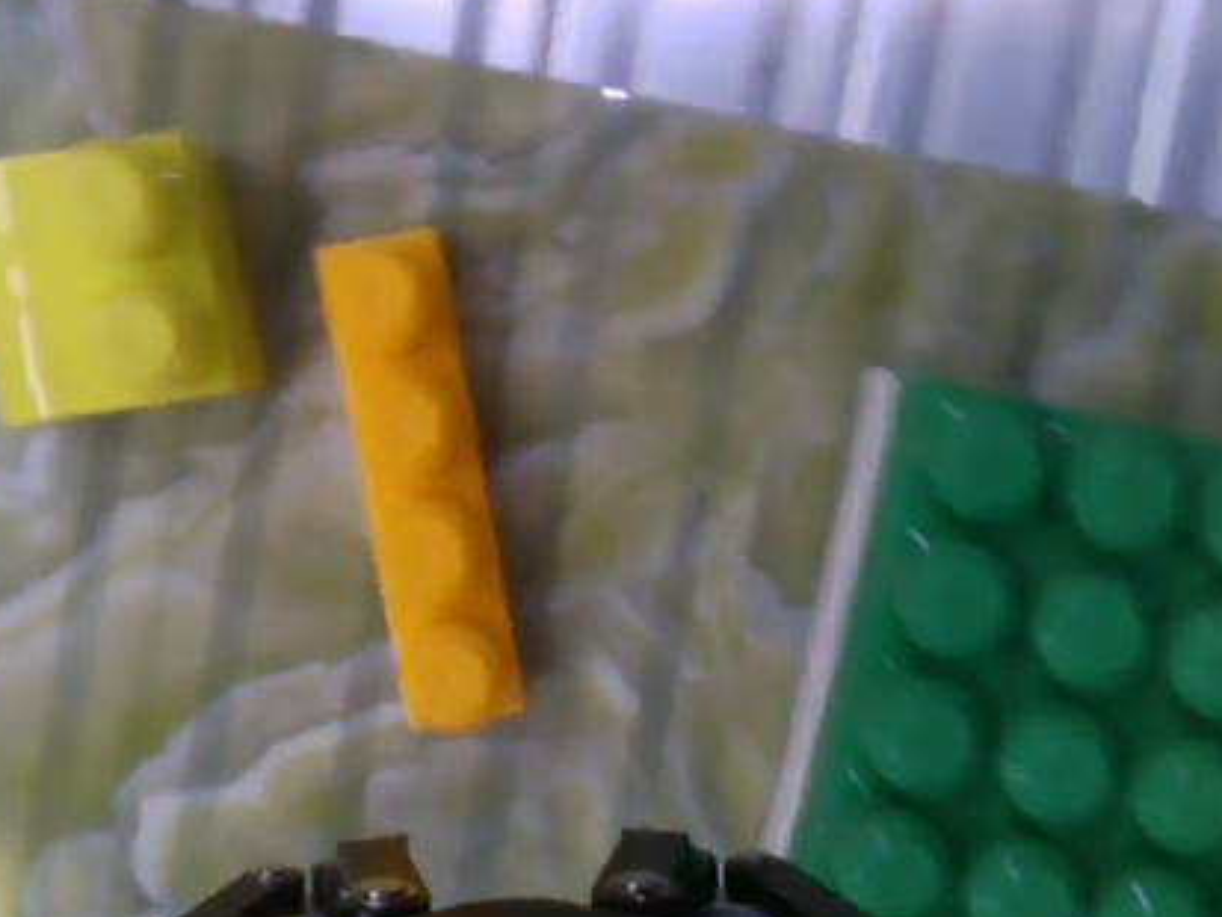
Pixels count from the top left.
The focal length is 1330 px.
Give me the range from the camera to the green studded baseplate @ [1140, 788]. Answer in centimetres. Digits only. 31.2
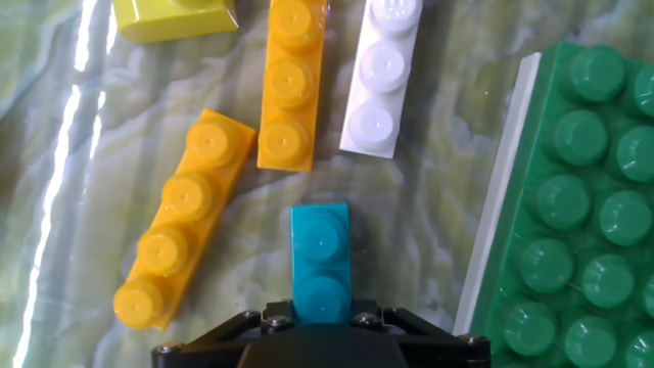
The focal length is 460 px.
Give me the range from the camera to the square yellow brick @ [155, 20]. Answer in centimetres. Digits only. 24.4
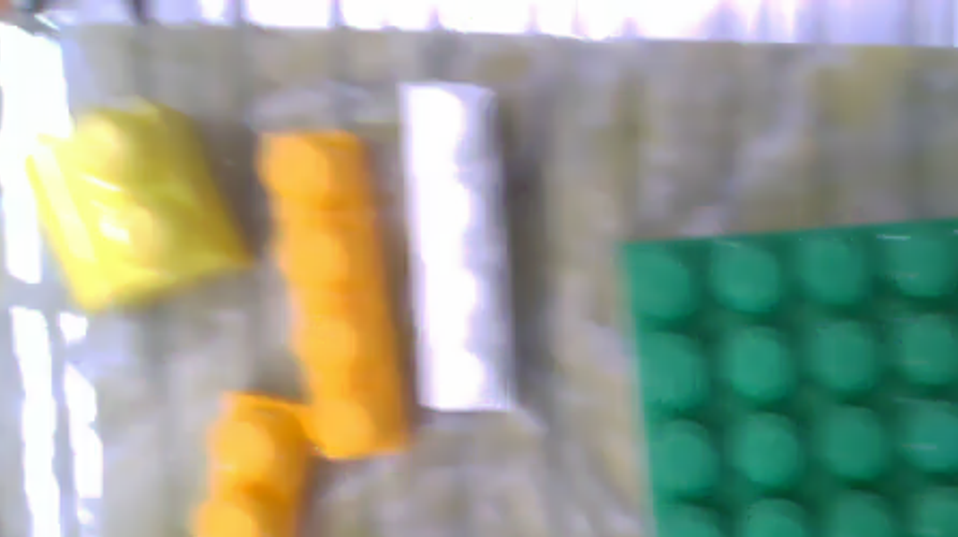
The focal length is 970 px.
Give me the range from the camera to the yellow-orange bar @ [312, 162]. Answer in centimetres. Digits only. 36.6
